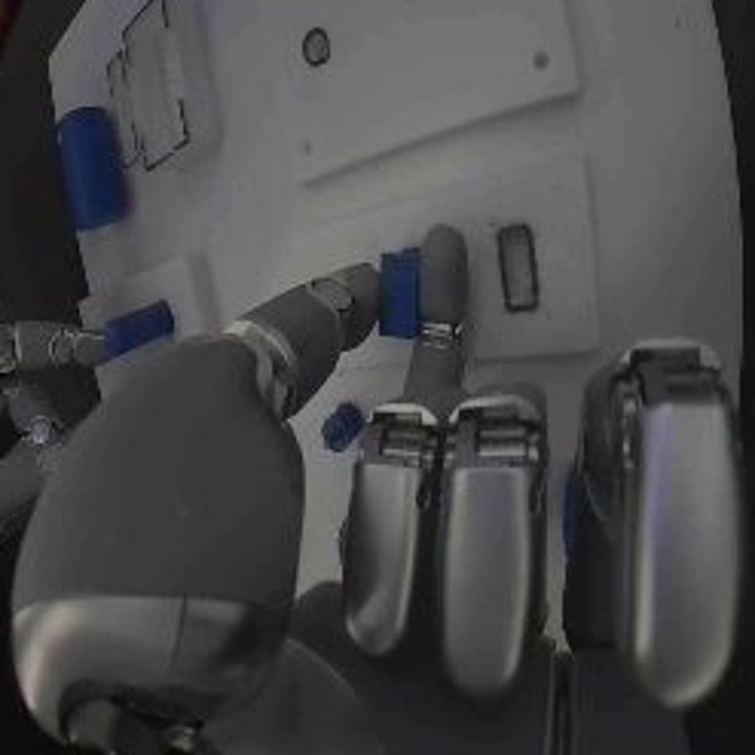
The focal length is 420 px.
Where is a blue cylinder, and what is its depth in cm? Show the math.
Pixel: (87, 139)
Edges: (81, 108), (101, 226)
Size in pixels = sqrt((101 - 81)**2 + (226 - 108)**2) = 120 px
Physical size ~ 5.8 cm
Distance = focal length * physical size / size in pixels = 420 * 5.8 / 120 = 20.3 cm
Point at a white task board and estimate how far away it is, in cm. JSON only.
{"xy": [444, 10], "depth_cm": 11.5}
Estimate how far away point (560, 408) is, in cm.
13.2
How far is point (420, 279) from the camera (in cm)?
12.4
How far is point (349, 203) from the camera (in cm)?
15.7
